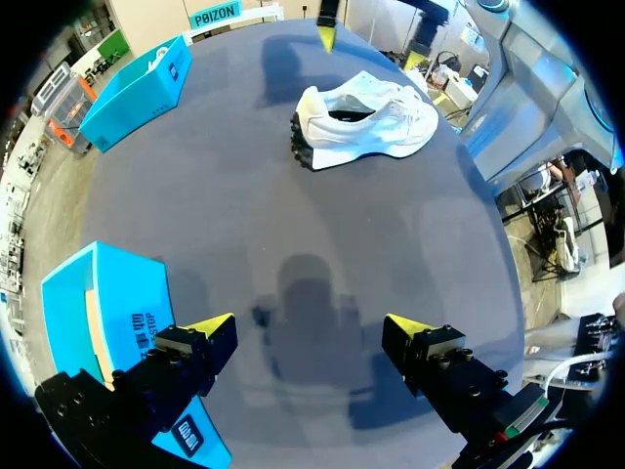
Seen from the camera, point <269, 370> lies at a depth of 23.4 centimetres.
The photo places point <232, 89> at a depth of 37.4 centimetres.
The camera depth at point <422, 179> is 31.4 centimetres.
